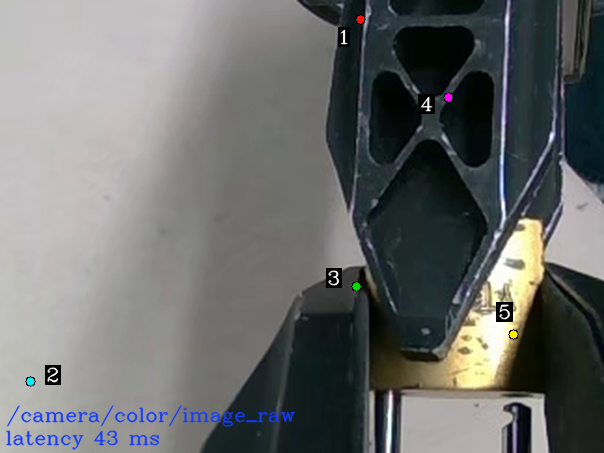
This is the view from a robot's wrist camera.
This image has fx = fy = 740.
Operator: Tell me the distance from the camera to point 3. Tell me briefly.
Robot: Point 3 sits about 8.4 cm away.
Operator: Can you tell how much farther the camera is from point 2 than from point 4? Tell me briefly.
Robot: That's about 13.3 cm.
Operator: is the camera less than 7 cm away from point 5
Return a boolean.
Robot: False
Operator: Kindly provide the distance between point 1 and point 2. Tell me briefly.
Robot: Roughly 16.6 cm in a straight line.
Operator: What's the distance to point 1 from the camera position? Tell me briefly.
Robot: It's roughly 8.8 cm from the lens.
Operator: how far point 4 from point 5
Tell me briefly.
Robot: approx 2.8 cm
